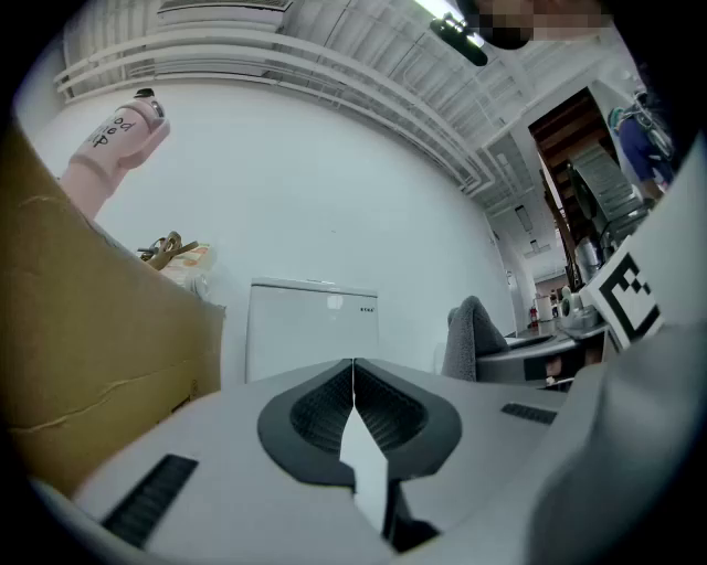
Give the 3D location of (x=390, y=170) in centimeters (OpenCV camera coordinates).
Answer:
(30.4, -91.7, 121.1)

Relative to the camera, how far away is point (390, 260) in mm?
908

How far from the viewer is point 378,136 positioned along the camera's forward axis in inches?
53.05

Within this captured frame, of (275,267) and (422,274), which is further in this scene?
(422,274)

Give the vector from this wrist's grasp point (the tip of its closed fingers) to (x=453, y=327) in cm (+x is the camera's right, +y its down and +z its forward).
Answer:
(8.8, -0.9, 3.4)

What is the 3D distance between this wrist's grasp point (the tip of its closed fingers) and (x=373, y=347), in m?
0.384

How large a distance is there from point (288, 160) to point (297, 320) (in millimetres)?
879

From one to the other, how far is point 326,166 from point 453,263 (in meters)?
1.204

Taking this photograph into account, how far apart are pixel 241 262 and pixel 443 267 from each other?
126.0cm

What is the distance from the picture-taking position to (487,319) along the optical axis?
13.2 cm

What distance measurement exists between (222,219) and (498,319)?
249.0 cm

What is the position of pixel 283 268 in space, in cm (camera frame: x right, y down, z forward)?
(-27.1, -4.9, 61.4)

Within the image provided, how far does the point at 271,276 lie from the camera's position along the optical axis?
584 millimetres

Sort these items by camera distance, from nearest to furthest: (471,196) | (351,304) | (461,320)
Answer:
(461,320), (351,304), (471,196)

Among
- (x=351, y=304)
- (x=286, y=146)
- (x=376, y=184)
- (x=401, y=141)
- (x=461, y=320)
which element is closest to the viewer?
(x=461, y=320)

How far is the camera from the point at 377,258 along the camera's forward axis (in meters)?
0.865

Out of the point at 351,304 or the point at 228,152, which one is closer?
the point at 351,304

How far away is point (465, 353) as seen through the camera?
122 mm

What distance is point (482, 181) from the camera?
2.026 meters

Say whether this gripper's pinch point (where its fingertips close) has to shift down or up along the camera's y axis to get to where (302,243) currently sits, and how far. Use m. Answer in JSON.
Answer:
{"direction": "up", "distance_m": 0.215}

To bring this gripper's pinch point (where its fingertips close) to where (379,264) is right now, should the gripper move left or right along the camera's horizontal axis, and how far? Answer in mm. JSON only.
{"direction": "right", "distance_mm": 127}

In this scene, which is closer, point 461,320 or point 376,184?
point 461,320

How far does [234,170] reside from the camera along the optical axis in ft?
1.971

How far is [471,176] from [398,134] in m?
1.334

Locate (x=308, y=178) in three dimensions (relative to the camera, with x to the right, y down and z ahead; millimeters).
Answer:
(-240, -554, 794)

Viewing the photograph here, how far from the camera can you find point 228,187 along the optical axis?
1.876 ft

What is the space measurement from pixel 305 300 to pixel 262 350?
0.154 metres
